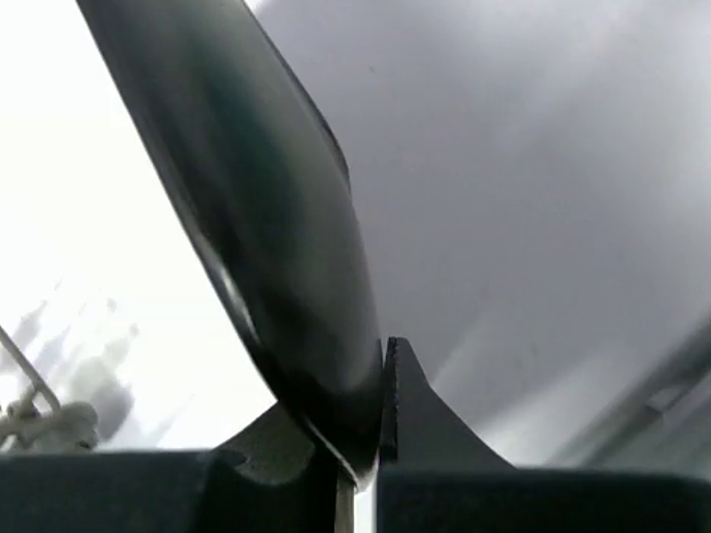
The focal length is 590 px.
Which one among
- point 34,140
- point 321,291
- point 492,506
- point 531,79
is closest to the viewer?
point 492,506

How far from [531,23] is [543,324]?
114 millimetres

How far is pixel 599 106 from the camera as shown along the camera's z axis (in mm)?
211

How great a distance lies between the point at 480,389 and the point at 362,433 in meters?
0.142

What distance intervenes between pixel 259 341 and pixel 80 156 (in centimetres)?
25.9

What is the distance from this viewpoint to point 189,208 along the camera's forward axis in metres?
0.076

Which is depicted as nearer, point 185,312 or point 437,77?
point 437,77

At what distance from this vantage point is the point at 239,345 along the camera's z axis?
260 millimetres

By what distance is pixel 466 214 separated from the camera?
0.226 meters

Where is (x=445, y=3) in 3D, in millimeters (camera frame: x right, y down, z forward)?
(36, -104, 233)

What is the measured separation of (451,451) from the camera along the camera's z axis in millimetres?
77

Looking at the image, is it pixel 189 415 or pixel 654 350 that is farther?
pixel 189 415

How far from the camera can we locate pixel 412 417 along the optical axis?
0.091 m

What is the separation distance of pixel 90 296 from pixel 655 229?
0.822 feet

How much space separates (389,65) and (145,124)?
7.17 inches

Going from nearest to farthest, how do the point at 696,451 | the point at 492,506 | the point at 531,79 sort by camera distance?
1. the point at 492,506
2. the point at 696,451
3. the point at 531,79

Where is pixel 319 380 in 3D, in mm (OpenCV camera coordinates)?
(-5, 16, 85)

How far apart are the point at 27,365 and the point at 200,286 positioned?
0.349ft

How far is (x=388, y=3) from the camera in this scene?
243 mm

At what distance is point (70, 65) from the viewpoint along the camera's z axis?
0.303m

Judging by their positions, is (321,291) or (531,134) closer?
(321,291)

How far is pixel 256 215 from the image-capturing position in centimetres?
8.4

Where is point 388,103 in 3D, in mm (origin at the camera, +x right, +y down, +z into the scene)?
(13, -65, 239)
